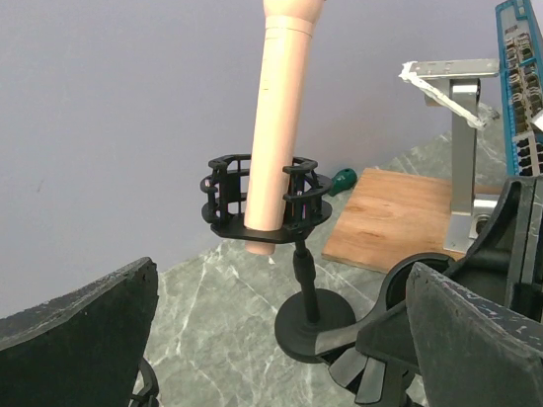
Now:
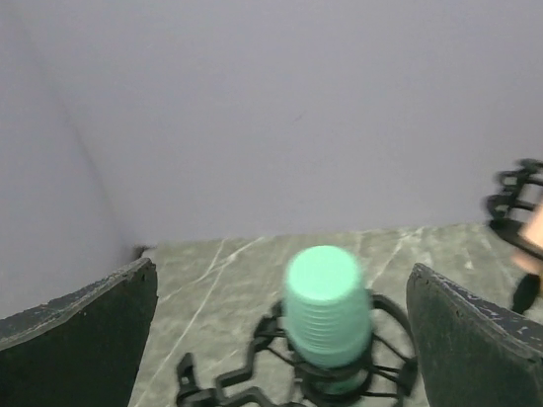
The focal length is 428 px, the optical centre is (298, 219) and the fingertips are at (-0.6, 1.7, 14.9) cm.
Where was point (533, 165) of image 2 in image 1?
[222, 162]
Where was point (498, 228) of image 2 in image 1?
[222, 228]
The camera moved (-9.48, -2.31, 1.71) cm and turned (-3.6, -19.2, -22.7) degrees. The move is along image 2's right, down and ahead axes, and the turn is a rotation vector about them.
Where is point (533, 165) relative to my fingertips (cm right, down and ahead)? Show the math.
Same point in image 1: (222, 162)
Lens distortion: small
Without the rotation = (222, 162) rotated by (3.6, 19.2, 22.7) degrees = (397, 137)
Disparity in x = 397 − 533 = -136 px
Pixels from centre = 397 − 298 = 99 px
Depth = (focal length × move right − pixels from centre × move ahead) / disparity = (428 × (-9.48) − 99 × 1.71) / (-136) = (-4057.44 − 169.29) / (-136) = -4226.73 / (-136) = 31.1 cm
Right of the camera = (x − centre x) × depth / focal length = (533 − 298) × 31.1 / 428 = 17.1 cm
Down from the camera = (y − centre y) × depth / focal length = (165 − 219) × 31.1 / 428 = -3.9 cm
From the fingertips = (right, down, depth) − fingertips = (17.1, -3.9, 31.1) − (-0.6, 1.7, 14.9) = (17.7, -5.6, 16.2) cm
Between the fingers? no
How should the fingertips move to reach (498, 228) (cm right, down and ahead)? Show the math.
Same point in image 1: (222, 228)
Lens distortion: small
Without the rotation = (222, 228) rotated by (3.6, 19.2, 22.7) degrees = (371, 200)
Disparity in x = 371 − 498 = -127 px
Pixels from centre = 371 − 298 = 73 px
Depth = (focal length × move right − pixels from centre × move ahead) / disparity = (428 × (-9.48) − 73 × 1.71) / (-127) = (-4057.44 − 124.83) / (-127) = -4182.27 / (-127) = 32.9 cm
Right of the camera = (x − centre x) × depth / focal length = (498 − 298) × 32.9 / 428 = 15.4 cm
Down from the camera = (y − centre y) × depth / focal length = (228 − 219) × 32.9 / 428 = 0.7 cm
From the fingertips = (right, down, depth) − fingertips = (15.4, 0.7, 32.9) − (-0.6, 1.7, 14.9) = (16.0, -1.0, 18.0) cm
Between the fingers? no
